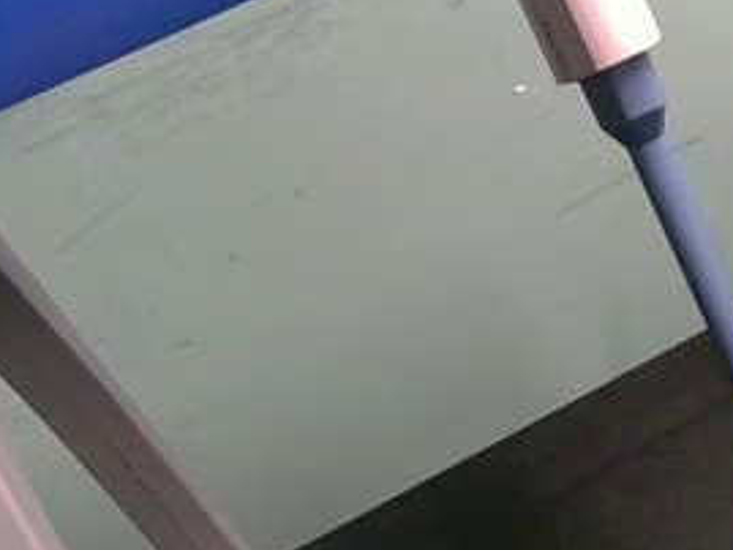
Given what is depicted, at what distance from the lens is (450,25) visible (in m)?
0.669

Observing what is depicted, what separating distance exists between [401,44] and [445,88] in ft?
0.129

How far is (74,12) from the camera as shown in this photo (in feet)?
0.781

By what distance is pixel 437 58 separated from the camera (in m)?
0.675

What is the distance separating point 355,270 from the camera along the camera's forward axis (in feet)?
2.351

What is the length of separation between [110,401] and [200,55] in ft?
1.154

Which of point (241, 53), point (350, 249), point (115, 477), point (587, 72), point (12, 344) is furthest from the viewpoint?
point (350, 249)

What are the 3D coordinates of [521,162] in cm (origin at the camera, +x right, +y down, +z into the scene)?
(10.4, -7.5, 70.8)

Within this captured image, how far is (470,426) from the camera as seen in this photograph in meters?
0.768

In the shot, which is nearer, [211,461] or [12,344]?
[12,344]

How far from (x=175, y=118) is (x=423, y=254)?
0.179 meters

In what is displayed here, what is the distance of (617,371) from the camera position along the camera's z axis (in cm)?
77.2

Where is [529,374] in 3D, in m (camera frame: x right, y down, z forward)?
(0.117, 0.071, 0.763)

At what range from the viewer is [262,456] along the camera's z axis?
75.2 cm

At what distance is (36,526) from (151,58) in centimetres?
44.1

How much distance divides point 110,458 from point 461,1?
0.407 metres

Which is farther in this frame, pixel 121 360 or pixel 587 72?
pixel 121 360

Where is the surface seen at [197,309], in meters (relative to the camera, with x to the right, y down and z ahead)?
(-0.103, 0.021, 0.710)

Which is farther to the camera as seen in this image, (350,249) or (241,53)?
(350,249)

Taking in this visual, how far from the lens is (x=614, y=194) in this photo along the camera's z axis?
0.727m

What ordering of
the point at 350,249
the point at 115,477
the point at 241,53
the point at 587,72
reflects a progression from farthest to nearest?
1. the point at 350,249
2. the point at 241,53
3. the point at 115,477
4. the point at 587,72

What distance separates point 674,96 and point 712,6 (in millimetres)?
66

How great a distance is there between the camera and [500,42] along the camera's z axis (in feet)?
2.223
